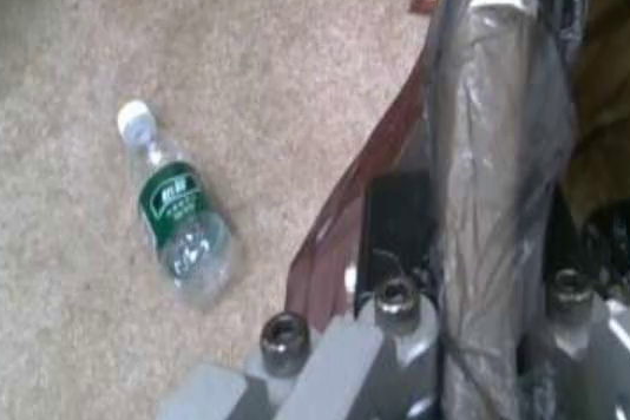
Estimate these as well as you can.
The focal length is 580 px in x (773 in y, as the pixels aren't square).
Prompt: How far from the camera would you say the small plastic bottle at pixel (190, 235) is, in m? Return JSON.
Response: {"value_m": 0.526}

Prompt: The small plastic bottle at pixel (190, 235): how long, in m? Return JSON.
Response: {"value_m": 0.197}

